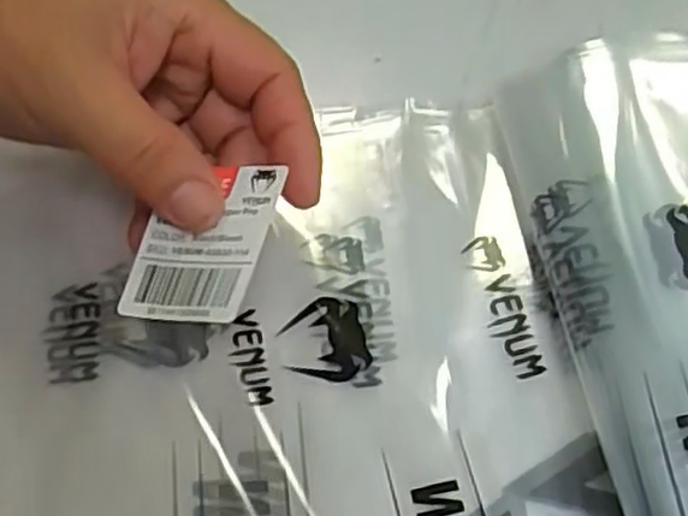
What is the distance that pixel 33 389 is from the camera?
0.937 feet

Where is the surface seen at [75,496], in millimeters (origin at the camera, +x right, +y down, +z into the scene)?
(-84, 75, 267)

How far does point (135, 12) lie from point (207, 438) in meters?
0.136

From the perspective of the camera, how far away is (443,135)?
33.4 centimetres

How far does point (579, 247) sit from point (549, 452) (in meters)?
0.070

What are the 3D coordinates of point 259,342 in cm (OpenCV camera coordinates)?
(-2.9, 2.9, 29.3)

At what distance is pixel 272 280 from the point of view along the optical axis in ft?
1.000

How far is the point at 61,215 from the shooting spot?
1.040 ft

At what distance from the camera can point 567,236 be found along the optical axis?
11.24 inches

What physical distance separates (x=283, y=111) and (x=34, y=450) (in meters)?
0.136

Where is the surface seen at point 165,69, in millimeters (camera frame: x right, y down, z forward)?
(-58, -61, 275)

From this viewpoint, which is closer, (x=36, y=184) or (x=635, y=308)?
(x=635, y=308)

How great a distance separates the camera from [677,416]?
0.809ft

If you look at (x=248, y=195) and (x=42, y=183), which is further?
(x=42, y=183)

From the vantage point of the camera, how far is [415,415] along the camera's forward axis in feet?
0.911

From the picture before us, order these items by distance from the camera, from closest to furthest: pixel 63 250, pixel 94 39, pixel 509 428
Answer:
pixel 94 39 < pixel 509 428 < pixel 63 250

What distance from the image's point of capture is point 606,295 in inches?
10.59

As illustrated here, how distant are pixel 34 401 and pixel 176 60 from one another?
4.81 inches

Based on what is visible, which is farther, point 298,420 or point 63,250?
point 63,250

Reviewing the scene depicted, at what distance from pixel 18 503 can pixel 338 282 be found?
0.416 ft

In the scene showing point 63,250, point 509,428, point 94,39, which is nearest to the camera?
point 94,39

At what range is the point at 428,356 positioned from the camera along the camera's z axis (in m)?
0.291

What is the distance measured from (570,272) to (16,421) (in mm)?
191
